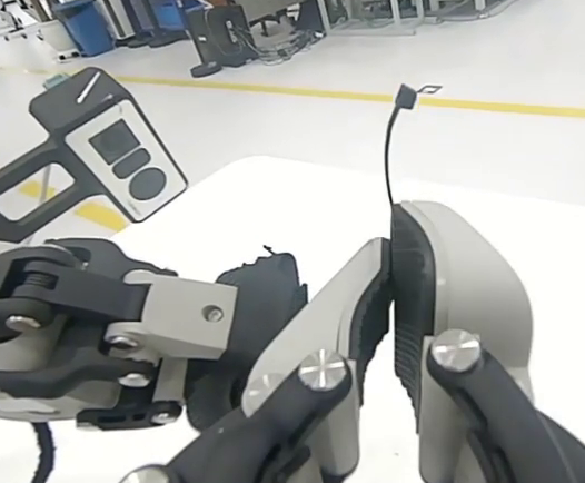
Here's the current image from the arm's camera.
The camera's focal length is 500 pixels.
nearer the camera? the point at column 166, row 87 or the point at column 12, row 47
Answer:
The point at column 166, row 87
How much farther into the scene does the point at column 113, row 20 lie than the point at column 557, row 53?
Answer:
8.2 feet
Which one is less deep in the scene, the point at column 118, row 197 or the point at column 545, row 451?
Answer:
The point at column 545, row 451
